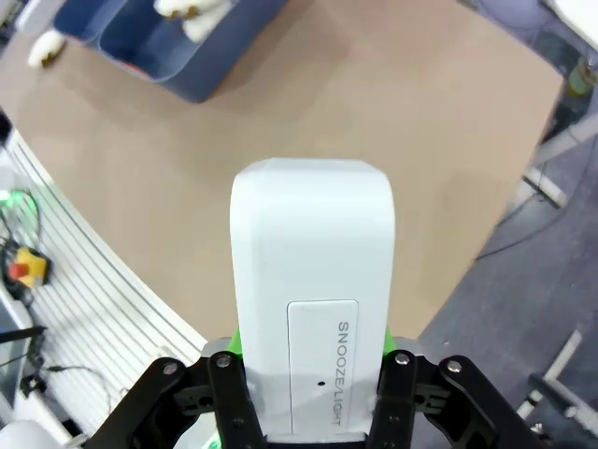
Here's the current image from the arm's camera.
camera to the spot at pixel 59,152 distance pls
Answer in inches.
19.5 in
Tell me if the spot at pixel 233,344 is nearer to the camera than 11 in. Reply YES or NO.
YES
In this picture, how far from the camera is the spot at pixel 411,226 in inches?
14.9 in
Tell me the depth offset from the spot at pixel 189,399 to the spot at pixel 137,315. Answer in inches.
20.3 in
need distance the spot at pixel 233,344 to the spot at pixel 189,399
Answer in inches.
1.1 in
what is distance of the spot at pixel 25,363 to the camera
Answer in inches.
25.0 in
